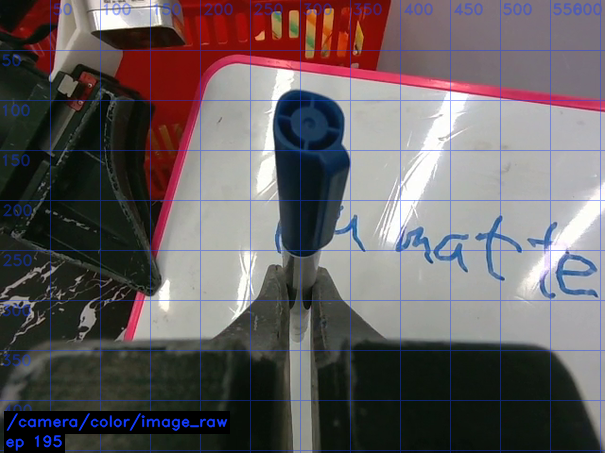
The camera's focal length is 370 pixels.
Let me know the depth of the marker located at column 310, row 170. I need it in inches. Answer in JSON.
{"estimate_in": 2.5}
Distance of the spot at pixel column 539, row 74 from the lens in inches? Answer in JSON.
{"estimate_in": 19.1}
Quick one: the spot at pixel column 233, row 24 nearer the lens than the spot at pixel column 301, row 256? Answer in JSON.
{"estimate": false}
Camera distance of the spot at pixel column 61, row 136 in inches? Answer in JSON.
{"estimate_in": 7.6}
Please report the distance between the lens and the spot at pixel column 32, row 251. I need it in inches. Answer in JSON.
{"estimate_in": 16.1}
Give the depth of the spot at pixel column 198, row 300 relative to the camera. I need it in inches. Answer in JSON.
{"estimate_in": 8.9}
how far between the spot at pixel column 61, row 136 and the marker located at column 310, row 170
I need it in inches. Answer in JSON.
{"estimate_in": 7.3}
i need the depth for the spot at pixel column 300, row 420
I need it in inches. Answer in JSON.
{"estimate_in": 8.0}
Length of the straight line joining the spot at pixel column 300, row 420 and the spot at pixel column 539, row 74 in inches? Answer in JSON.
{"estimate_in": 20.7}
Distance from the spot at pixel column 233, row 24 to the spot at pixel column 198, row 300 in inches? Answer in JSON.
{"estimate_in": 9.5}
